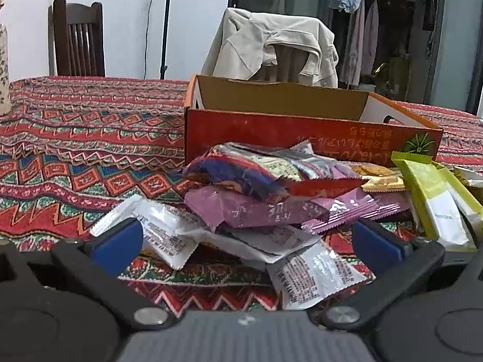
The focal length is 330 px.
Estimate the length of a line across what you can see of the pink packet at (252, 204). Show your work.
Actual size ≈ 8.5 cm
Edges: (191, 210), (311, 200)
Apparent size = √((311 - 191)² + (210 - 200)²) = 120 px
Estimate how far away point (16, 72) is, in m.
0.675
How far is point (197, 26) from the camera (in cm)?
193.7
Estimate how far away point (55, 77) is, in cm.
75.5
